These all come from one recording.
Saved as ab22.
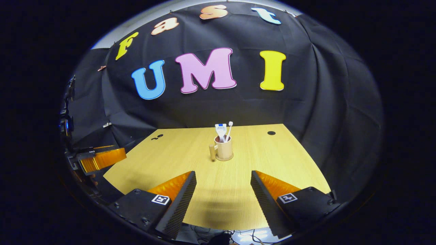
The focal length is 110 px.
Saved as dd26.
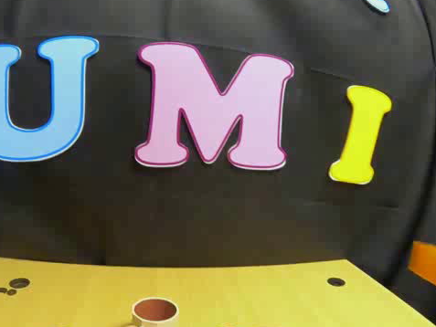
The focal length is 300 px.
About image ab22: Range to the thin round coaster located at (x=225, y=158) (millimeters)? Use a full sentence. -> The photo places the thin round coaster located at (x=225, y=158) at a depth of 494 millimeters.
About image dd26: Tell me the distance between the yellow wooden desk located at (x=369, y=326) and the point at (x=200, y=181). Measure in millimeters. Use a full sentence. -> The yellow wooden desk located at (x=369, y=326) and the point at (x=200, y=181) sit about 553 millimeters from each other.
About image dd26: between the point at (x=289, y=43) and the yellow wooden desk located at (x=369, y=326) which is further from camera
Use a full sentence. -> Measured from the camera, the farther of the point at (x=289, y=43) and the yellow wooden desk located at (x=369, y=326) is the point at (x=289, y=43).
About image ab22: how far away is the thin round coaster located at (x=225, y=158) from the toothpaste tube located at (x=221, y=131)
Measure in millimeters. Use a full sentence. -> The 3D distance between the toothpaste tube located at (x=221, y=131) and the thin round coaster located at (x=225, y=158) comes to 154 millimeters.
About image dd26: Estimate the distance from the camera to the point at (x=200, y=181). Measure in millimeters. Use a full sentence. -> The distance from the camera to the point at (x=200, y=181) is 661 millimeters.
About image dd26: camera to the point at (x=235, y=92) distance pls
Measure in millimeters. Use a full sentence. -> The range from the camera to the point at (x=235, y=92) is 628 millimeters.
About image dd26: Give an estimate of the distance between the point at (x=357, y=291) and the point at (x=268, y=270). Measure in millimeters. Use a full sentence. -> From the point at (x=357, y=291) to the point at (x=268, y=270) it is 267 millimeters.
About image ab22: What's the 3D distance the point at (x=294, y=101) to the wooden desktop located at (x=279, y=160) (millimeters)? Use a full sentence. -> The point at (x=294, y=101) and the wooden desktop located at (x=279, y=160) sit about 492 millimeters from each other.
